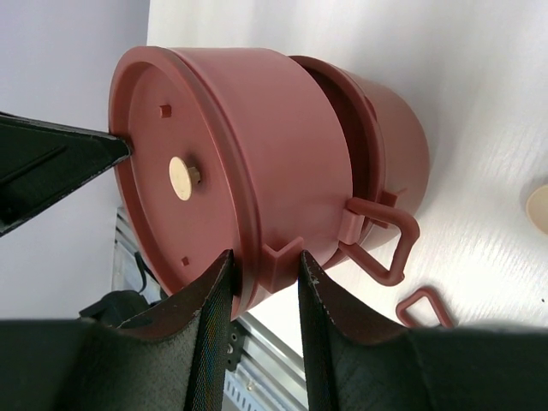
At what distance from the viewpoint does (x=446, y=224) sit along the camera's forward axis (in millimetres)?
247

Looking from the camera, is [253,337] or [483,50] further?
[253,337]

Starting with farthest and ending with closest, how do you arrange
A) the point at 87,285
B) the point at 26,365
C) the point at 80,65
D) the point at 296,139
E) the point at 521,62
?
the point at 87,285
the point at 80,65
the point at 521,62
the point at 296,139
the point at 26,365

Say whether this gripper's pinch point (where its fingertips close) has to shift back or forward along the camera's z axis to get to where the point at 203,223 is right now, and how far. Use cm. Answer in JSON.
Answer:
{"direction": "forward", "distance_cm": 2.4}

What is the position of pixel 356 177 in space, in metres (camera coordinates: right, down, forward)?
(0.044, -0.016, 0.179)

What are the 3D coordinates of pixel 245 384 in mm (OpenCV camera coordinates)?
(-38, 233, 439)

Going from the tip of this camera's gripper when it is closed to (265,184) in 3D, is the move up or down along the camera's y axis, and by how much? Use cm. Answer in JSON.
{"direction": "up", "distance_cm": 2.9}

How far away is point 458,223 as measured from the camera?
0.24 metres

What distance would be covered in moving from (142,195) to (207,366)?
179 millimetres

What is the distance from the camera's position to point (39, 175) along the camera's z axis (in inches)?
7.52

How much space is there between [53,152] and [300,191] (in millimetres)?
150

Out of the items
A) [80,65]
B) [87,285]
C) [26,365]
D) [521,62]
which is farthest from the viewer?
[87,285]

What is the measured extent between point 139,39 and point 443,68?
0.54 meters

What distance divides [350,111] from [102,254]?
2.197ft

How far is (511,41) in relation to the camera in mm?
209

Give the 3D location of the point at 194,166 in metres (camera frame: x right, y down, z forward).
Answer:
(-0.038, -0.020, 0.162)

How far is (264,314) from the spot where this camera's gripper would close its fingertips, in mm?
274

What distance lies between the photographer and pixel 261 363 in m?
0.41

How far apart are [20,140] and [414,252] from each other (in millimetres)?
275

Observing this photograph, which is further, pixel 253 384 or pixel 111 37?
pixel 111 37

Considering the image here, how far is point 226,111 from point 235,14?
0.32 m

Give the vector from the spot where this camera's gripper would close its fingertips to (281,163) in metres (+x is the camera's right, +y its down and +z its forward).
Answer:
(0.007, -0.038, -0.017)

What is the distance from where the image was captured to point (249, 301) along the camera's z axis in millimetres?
137

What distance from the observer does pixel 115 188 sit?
664 mm

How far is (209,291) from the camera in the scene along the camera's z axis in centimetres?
9.4

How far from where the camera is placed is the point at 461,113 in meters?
0.23
